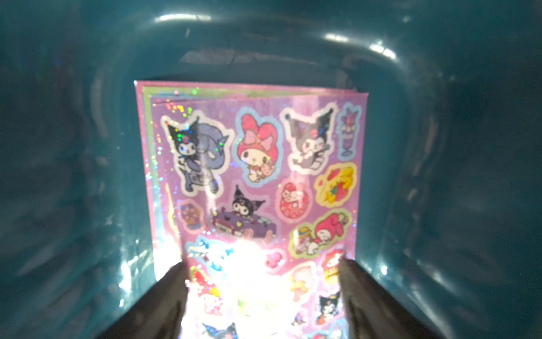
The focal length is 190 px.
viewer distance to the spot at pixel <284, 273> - 89 mm
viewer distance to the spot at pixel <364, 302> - 80 mm
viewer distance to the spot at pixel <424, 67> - 71 mm
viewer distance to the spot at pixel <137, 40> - 71 mm
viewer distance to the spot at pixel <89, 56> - 65 mm
